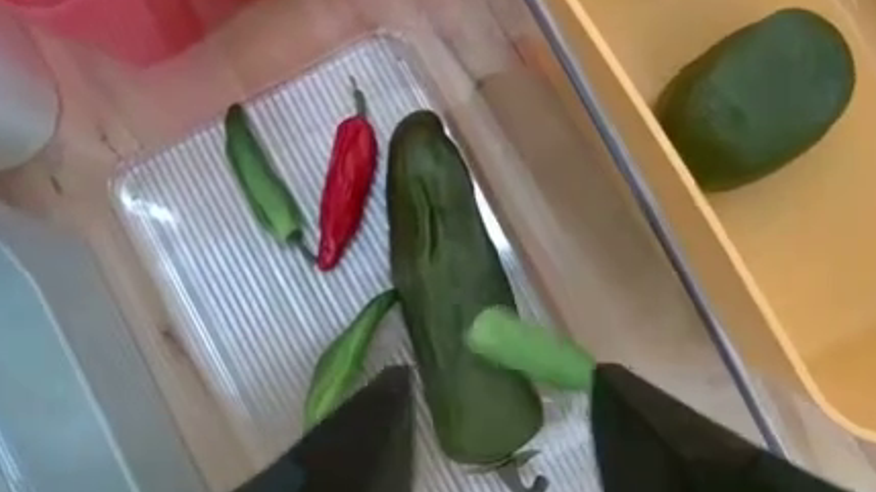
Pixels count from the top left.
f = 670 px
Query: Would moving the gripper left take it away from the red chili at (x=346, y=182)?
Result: no
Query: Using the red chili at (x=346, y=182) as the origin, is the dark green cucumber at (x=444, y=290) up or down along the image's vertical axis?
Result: down
